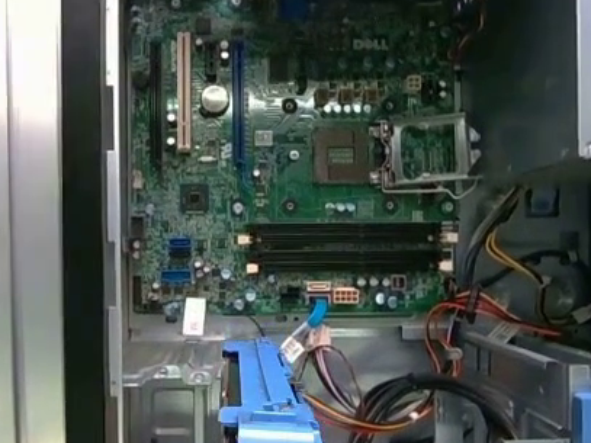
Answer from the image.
<question>need distance the spot at x=247, y=421 to the spot at x=63, y=222
(in cm) Return JSON.</question>
<answer>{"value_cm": 17.2}</answer>
<question>Is the spot at x=397, y=342 less than 32 cm away from where the picture was taken? Return JSON.</question>
<answer>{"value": false}</answer>
<question>For the spot at x=63, y=222 and the spot at x=247, y=421, whose distance to the camera is larger? Return JSON.</question>
<answer>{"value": "spot at x=63, y=222"}</answer>
